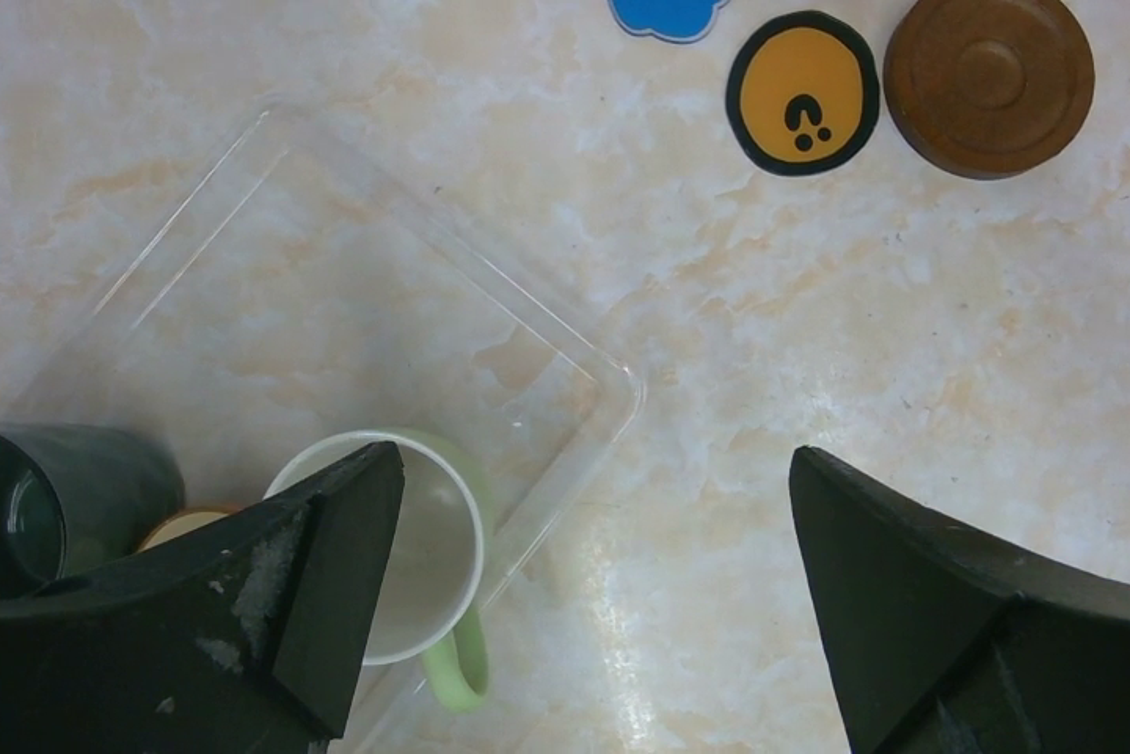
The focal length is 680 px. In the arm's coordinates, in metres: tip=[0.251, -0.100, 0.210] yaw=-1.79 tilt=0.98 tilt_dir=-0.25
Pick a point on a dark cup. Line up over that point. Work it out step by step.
Dark cup: pixel (49, 470)
Where the gripper would land: (574, 457)
Offset right in the picture ≈ -0.197 m
Offset up in the picture ≈ -0.004 m
Picture right, in the arm's axes = (cos(yaw), sin(yaw)) = (cos(-1.79), sin(-1.79)) = (-0.217, -0.976)
Picture up, in the arm's axes = (-sin(yaw), cos(yaw)) = (0.976, -0.217)
Move = offset right × picture right + offset up × picture up = -0.197 × (-0.217, -0.976) + (-0.004) × (0.976, -0.217) = (0.039, 0.193) m
Goal = tip + move = (0.251, -0.100) + (0.039, 0.193) = (0.290, 0.093) m
Length of the move = √(0.039² + 0.193²) = 0.197 m
Already lined up (within 0.02 m)? 0.197 ≥ 0.02, so no
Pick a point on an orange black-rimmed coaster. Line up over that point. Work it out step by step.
Orange black-rimmed coaster: pixel (802, 79)
Where the gripper would land: (574, 457)
Offset right in the picture ≈ 0.121 m
Offset up in the picture ≈ 0.200 m
Picture right, in the arm's axes = (cos(yaw), sin(yaw)) = (cos(-1.79), sin(-1.79)) = (-0.217, -0.976)
Picture up, in the arm's axes = (-sin(yaw), cos(yaw)) = (0.976, -0.217)
Move = offset right × picture right + offset up × picture up = 0.121 × (-0.217, -0.976) + 0.200 × (0.976, -0.217) = (0.169, -0.161) m
Goal = tip + move = (0.251, -0.100) + (0.169, -0.161) = (0.420, -0.261) m
Length of the move = √(0.169² + (-0.161)²) = 0.233 m
Already lined up (within 0.02 m)? 0.233 ≥ 0.02, so no
